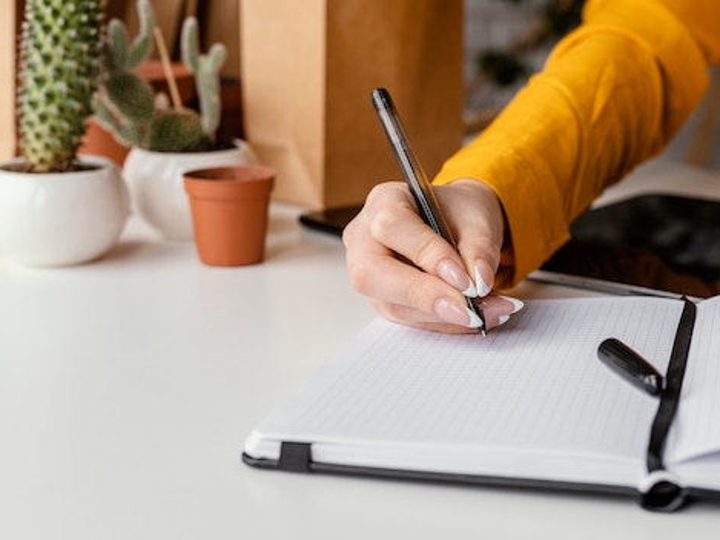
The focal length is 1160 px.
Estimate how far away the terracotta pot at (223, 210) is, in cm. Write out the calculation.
Endpoints: (228, 166), (228, 267)
Real span ≈ 8.7 cm
Apparent span = 267 - 166 = 101 px
Depth = focal length * real span / apparent span = 1160 * 8.7 / 101 = 99.9 cm
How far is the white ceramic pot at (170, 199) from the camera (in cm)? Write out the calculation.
Endpoints: (124, 163), (256, 163)
Real span ≈ 12.4 cm
Apparent span = 256 - 124 = 132 px
Depth = focal length * real span / apparent span = 1160 * 12.4 / 132 = 109.0 cm
